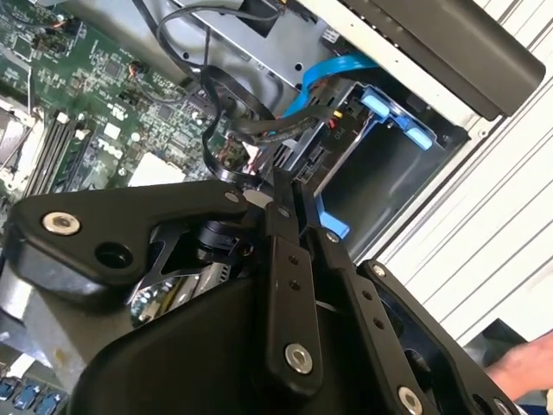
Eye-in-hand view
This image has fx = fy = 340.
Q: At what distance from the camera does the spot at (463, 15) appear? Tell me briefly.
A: From the lens, the spot at (463, 15) is about 16.3 centimeters away.
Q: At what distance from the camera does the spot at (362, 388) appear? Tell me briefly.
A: From the lens, the spot at (362, 388) is about 7.2 centimeters away.
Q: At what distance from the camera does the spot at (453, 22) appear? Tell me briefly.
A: From the lens, the spot at (453, 22) is about 16.3 centimeters away.
